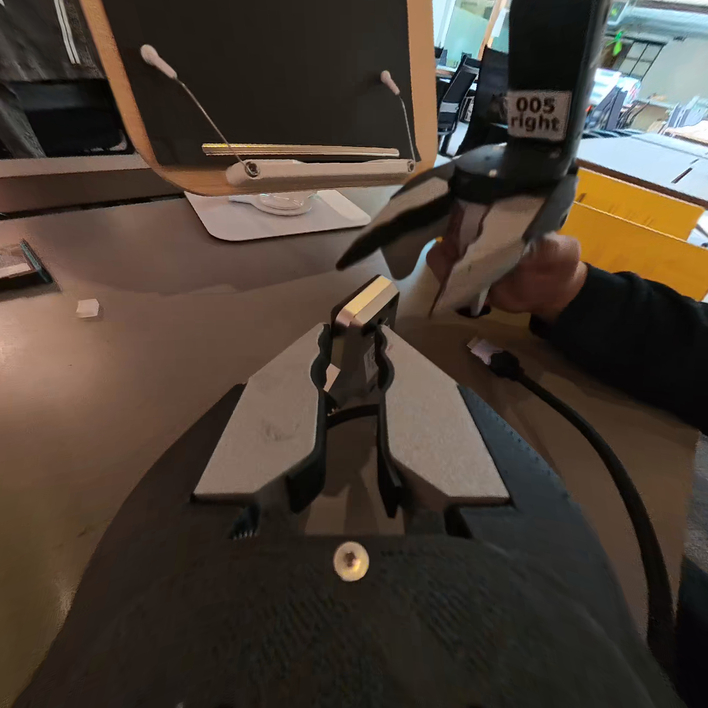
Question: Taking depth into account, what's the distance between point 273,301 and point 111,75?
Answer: 184 mm.

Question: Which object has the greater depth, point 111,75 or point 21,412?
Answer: Point 111,75.

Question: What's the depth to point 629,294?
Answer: 258 mm.

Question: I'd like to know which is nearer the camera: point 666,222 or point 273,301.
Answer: Point 273,301.

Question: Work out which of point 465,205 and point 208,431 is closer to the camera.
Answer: Point 208,431.

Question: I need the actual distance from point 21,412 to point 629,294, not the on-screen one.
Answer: 452 mm.

